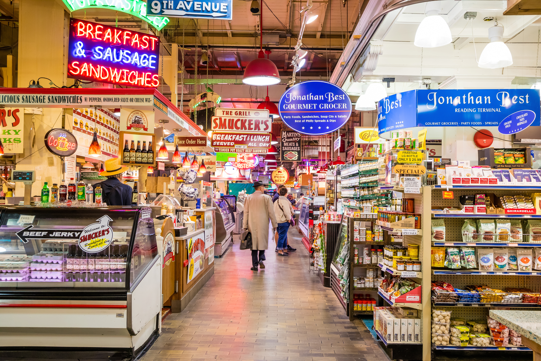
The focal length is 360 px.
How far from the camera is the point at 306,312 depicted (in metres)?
5.41

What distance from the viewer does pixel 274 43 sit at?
9.98 m

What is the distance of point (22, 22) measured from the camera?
709 cm

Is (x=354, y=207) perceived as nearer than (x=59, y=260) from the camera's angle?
No

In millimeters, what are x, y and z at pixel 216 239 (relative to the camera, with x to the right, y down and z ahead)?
(-1514, 1627, 9914)

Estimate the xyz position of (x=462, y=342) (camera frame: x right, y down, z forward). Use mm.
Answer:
(2126, 1788, 3949)

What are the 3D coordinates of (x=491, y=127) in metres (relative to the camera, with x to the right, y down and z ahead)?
(4.51, -1.08, 7.27)

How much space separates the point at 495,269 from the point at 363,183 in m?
2.82

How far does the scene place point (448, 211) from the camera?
402 centimetres

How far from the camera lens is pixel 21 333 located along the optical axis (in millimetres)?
3668

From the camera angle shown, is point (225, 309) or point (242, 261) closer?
point (225, 309)

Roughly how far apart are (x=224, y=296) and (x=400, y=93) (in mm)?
4569

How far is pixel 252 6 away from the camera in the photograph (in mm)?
6738

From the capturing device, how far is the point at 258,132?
902cm

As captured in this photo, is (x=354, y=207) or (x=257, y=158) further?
(x=257, y=158)

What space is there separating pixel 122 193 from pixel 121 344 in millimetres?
2792

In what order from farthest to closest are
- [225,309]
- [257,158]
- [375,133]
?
1. [257,158]
2. [375,133]
3. [225,309]

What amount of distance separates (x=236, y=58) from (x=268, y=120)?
3846mm

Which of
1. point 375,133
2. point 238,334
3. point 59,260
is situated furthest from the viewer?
point 375,133

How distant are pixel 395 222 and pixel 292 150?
9.91 meters

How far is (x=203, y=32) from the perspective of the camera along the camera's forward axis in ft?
33.3

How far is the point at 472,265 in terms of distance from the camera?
4.02m

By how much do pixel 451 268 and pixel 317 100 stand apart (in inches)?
126
